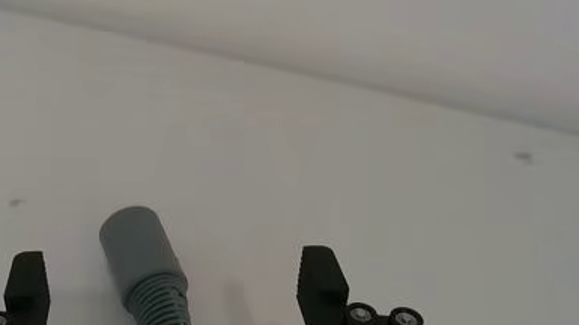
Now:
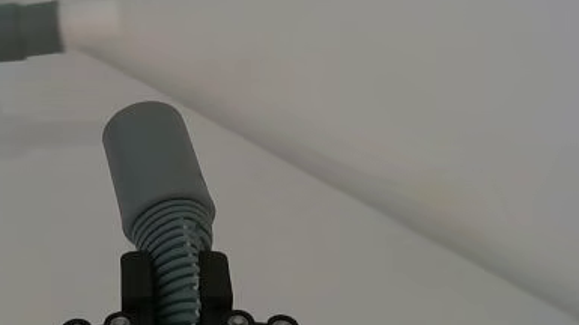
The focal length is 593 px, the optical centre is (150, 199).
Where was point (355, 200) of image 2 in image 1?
[146, 48]
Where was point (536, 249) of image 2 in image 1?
[297, 47]
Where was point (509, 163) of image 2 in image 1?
out of view
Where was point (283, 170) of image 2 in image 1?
[75, 38]
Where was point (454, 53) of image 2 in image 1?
out of view
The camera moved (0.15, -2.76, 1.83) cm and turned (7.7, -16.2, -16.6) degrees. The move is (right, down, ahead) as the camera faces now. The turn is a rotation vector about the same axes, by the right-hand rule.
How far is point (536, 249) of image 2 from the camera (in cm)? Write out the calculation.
Match in image 1: (297, 47)
Lens distortion: small
Corrected for the turn = (297, 47) rotated by (-7.7, 16.2, 16.6) degrees = (518, 194)
Disparity in y = 194 - 249 = -55 px
Pixels from centre = 194 - 199 = -5 px
Depth = (focal length · move down - pixels from centre · move ahead) / disparity = (593 · (-2.76) - (-5) · 1.83) / (-55) = (-1636.68 - (-9.15)) / (-55) = -1627.53 / (-55) = 29.6 cm
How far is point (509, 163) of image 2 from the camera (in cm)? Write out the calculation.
Match in image 1: out of view, so can't triangulate
Estimated depth ≈ 28.0 cm
